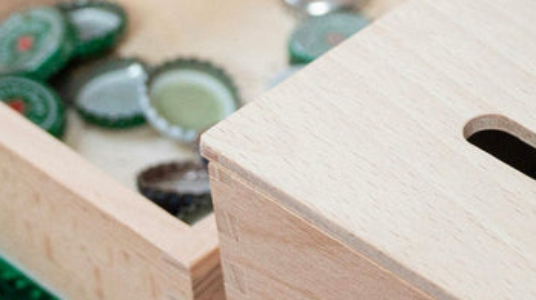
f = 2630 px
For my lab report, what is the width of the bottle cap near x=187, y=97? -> To grasp the bottle cap near x=187, y=97, the gripper must open about 3.1 centimeters.
